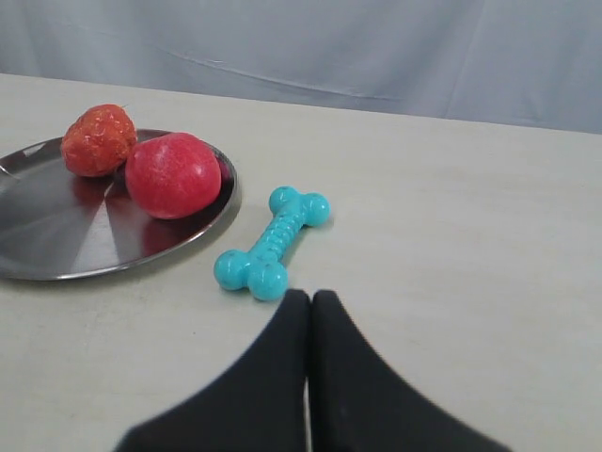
Find the true width of the red ball at (x=172, y=169). I need it in mm. Reply in plain English.
I'd put it at 83 millimetres.
Camera-to-red ball at (x=172, y=169) range? I need it in mm. Reply in plain English.
The depth is 402 millimetres.
